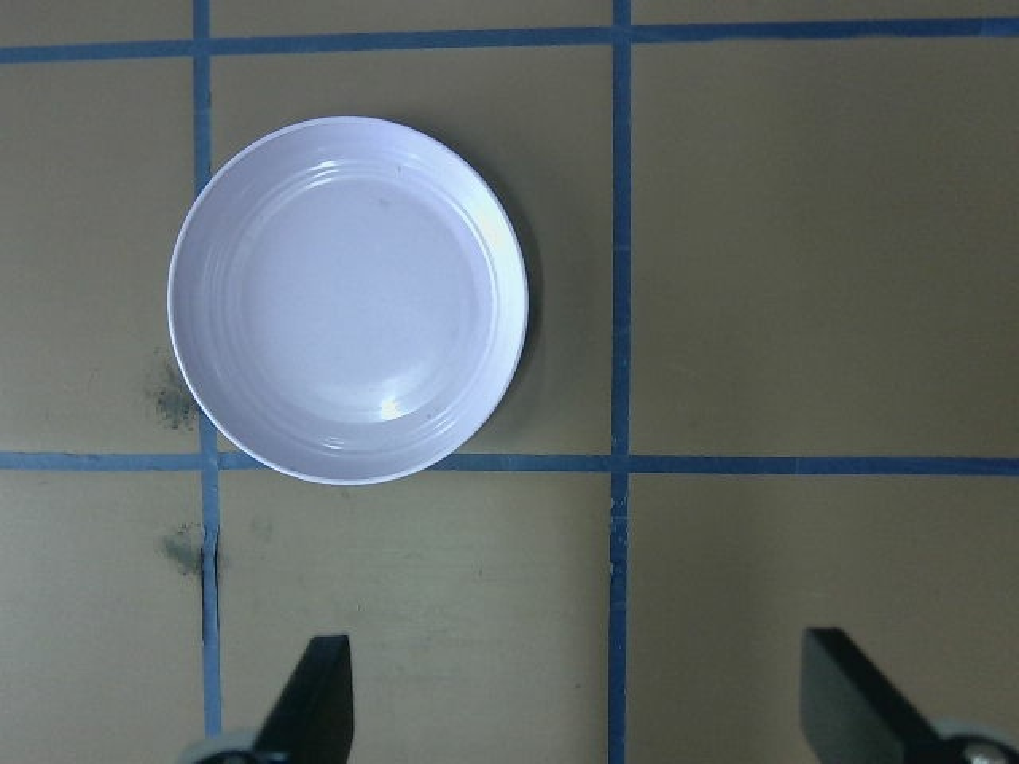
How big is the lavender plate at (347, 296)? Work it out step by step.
Actual size ≈ 19.9 cm
Opposite edges: (347, 116), (347, 484)
Size in the image = 484 − 116 = 368 px
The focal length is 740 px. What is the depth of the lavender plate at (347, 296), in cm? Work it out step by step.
Depth = focal length × actual size / size in the image = 740 × 19.9 / 368 = 40.0 cm
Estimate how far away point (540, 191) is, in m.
0.414
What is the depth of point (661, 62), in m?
0.407
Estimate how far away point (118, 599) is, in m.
0.441
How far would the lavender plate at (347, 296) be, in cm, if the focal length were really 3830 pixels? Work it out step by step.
Depth = focal length × actual size / size in the image = 3830 × 19.9 / 368 = 207.1 cm
